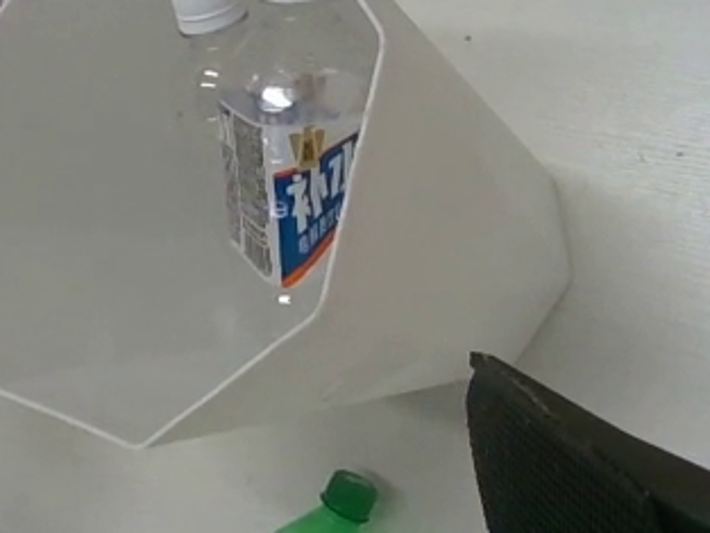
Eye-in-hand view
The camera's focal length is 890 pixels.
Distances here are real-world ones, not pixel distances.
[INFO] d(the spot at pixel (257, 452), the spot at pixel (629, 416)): 9.8 in
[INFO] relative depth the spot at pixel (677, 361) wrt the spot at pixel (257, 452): -4.9 in
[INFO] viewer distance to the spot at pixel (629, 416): 19.8 in
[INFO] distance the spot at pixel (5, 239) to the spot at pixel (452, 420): 11.6 in
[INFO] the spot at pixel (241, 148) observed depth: 14.0 in
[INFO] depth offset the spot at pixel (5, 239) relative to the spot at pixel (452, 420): -6.7 in
